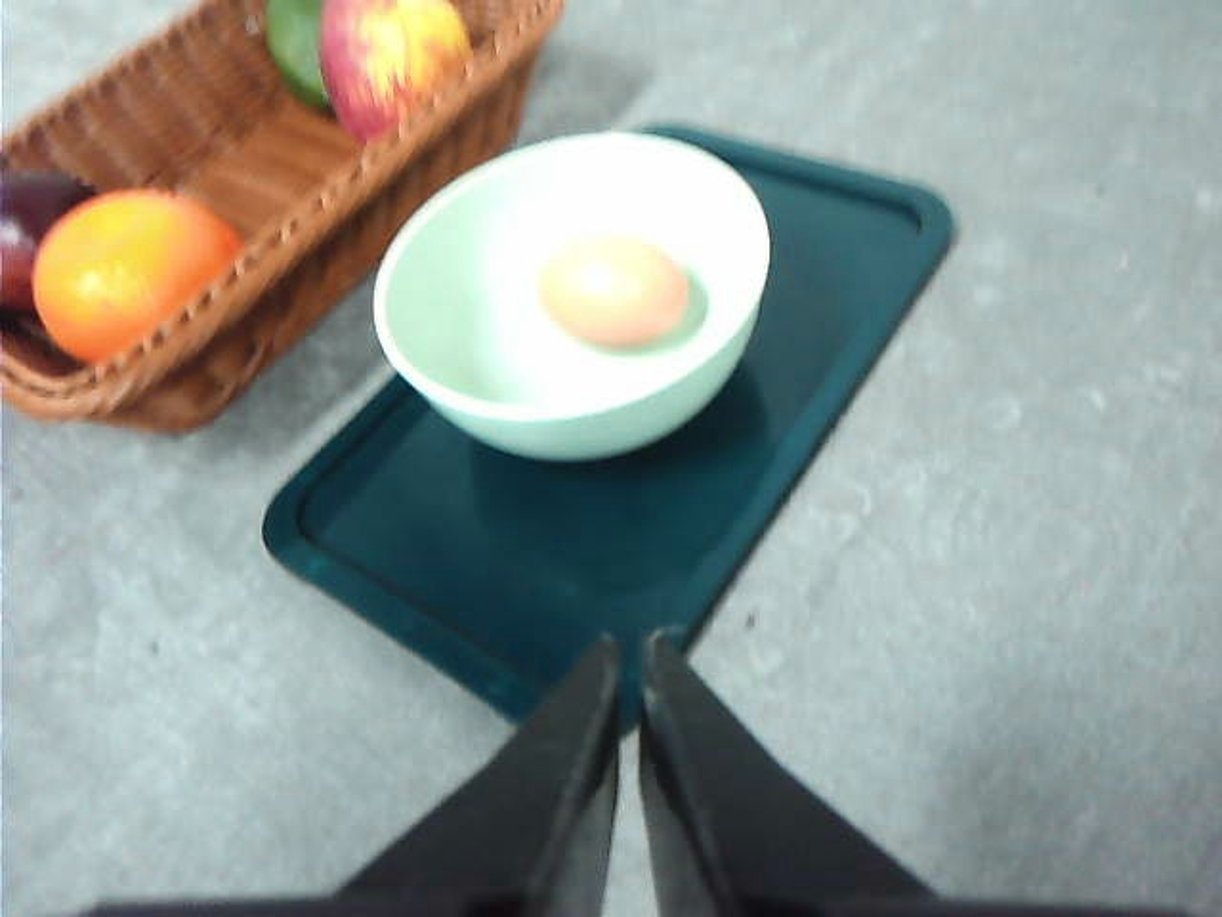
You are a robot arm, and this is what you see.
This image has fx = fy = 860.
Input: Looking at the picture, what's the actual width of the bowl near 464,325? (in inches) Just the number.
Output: 5.1
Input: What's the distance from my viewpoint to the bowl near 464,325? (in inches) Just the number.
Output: 12.9
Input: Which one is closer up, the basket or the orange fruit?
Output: orange fruit
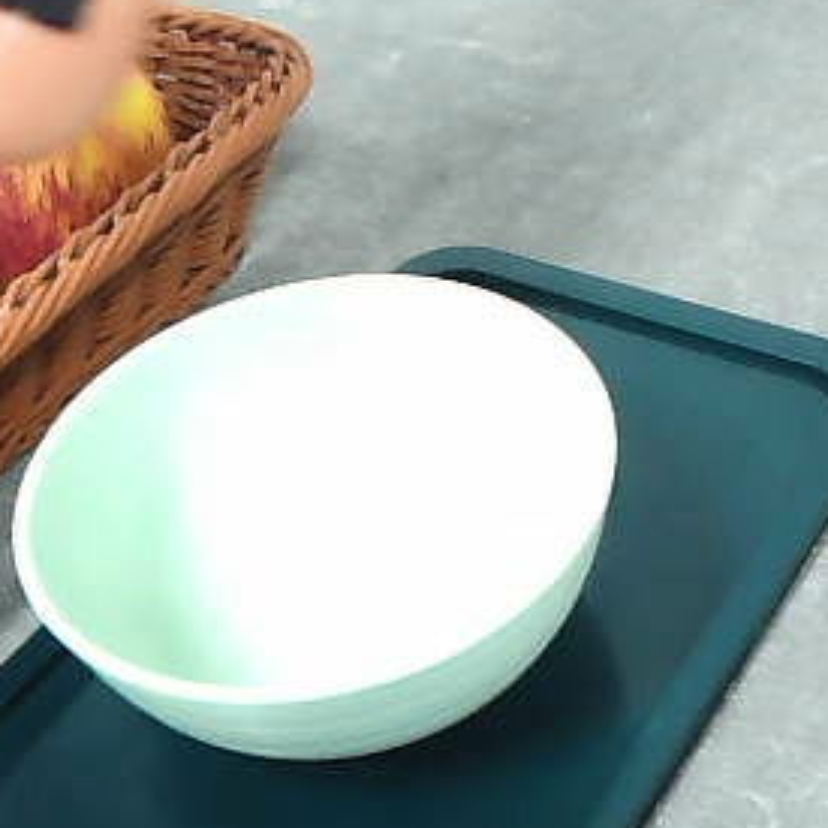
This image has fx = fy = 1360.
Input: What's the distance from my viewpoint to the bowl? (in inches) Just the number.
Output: 14.0
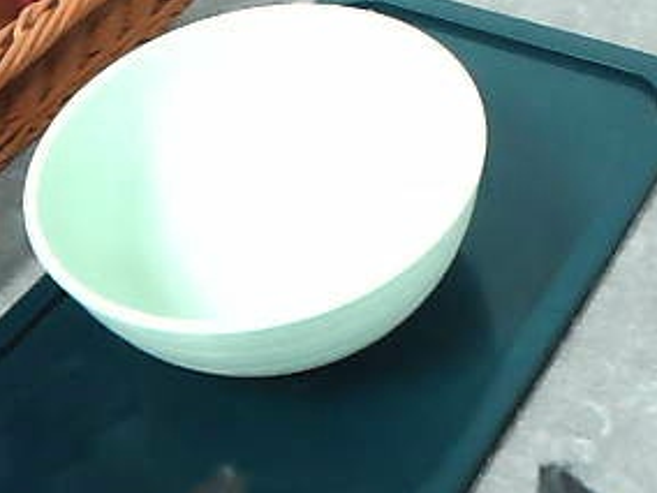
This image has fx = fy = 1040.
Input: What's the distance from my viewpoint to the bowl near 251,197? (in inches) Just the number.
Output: 14.0
